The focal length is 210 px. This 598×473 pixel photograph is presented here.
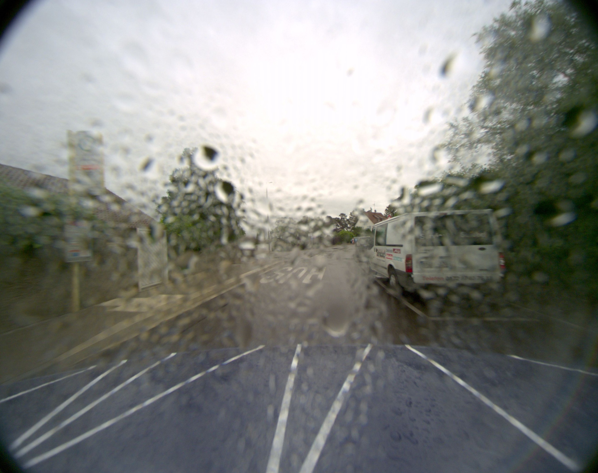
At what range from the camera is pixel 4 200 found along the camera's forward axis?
335 centimetres

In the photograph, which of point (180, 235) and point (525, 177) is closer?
point (525, 177)

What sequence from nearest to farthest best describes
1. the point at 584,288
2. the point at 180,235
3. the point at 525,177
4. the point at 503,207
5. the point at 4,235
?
the point at 4,235 < the point at 584,288 < the point at 525,177 < the point at 503,207 < the point at 180,235

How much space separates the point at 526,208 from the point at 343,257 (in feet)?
38.6

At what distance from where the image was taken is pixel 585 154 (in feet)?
13.2

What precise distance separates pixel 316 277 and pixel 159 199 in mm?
8431

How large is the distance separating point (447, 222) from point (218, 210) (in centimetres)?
884

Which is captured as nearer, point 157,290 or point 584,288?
point 584,288

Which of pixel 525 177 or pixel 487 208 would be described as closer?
pixel 525 177

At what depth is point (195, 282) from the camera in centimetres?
759

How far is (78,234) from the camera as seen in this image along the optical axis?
4.29 meters

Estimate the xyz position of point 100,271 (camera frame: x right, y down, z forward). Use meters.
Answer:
(-4.66, 0.75, 4.91)

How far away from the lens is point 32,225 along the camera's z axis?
11.8 feet

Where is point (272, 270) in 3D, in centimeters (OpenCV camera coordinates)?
(-142, 161, 1087)

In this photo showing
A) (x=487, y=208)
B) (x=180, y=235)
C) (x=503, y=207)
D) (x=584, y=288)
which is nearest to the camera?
(x=584, y=288)

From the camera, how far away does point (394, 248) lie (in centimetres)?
495

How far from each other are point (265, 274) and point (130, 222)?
35.8 ft

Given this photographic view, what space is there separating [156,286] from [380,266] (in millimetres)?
7086

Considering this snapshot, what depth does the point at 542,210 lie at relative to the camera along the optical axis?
515cm

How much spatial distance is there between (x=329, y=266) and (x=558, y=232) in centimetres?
815

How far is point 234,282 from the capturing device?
7.43 metres

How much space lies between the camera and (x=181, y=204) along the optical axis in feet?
28.7

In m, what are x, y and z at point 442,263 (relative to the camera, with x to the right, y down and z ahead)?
(2.85, 0.50, 4.20)
